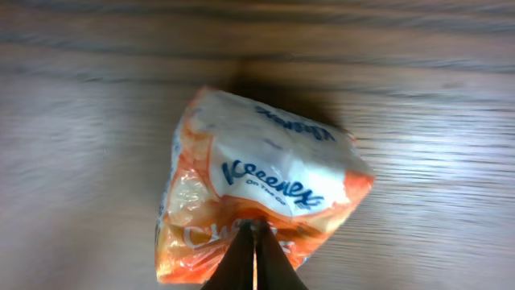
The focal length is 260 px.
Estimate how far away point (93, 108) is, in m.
0.09
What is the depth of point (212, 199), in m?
0.08
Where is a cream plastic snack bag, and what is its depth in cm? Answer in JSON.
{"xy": [269, 165], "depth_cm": 7.3}
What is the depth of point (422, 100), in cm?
7.6
